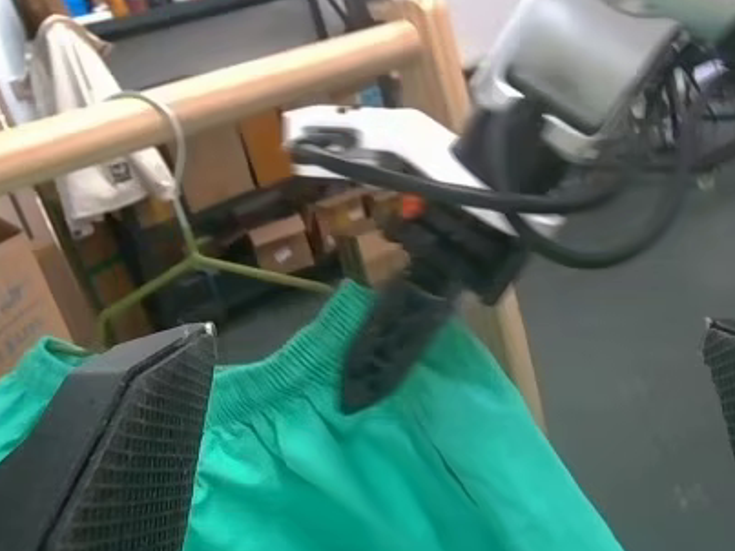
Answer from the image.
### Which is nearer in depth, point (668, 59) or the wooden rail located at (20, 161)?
point (668, 59)

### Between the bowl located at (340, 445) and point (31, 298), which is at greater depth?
no bowl in view

